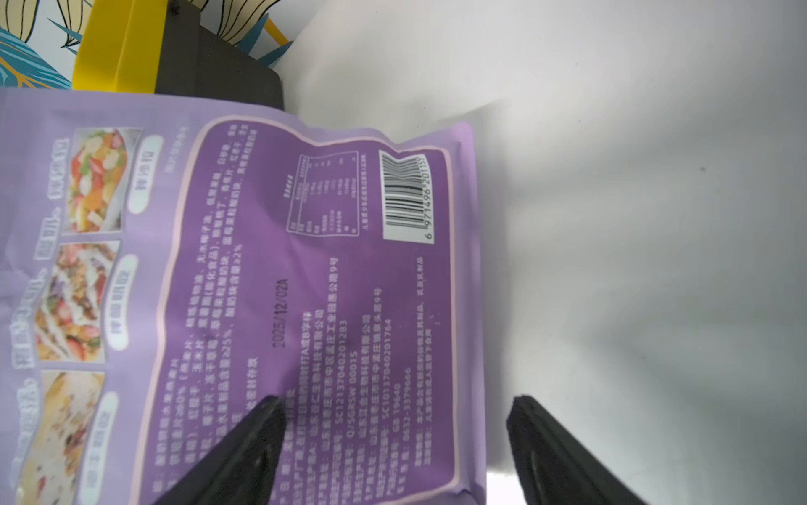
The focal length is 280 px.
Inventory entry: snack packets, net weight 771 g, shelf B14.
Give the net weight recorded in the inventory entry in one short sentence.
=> The recorded net weight is 771 g.
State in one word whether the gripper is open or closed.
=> Open
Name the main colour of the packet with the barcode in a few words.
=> Purple and lavender
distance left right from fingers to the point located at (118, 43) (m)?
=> 0.252 meters to the left
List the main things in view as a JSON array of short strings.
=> ["purple food packet", "yellow-and-black object", "patterned material with leaf shapes", "white surface", "two dark gripper fingers"]
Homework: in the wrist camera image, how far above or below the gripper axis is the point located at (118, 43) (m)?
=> 0.127 meters up
